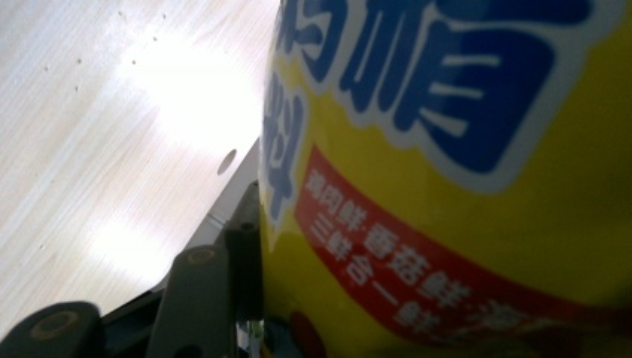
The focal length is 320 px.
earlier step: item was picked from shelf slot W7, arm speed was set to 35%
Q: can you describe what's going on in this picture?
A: a shiny yellow packet with big blue chinese characters and a red band with white writing fills the right side, very close to the camera. black gripper parts show at the bottom left. behind them is a light wood-grain surface with bright glare and a few small dark specks.
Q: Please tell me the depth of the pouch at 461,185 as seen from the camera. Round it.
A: Roughly 0.05 metres.
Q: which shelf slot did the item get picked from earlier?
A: it was picked from shelf slot W7.
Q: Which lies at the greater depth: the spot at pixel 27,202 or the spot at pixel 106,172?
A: The spot at pixel 106,172.
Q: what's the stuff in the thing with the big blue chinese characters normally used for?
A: seasoning food
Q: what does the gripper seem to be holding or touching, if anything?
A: looks like a yellow packet
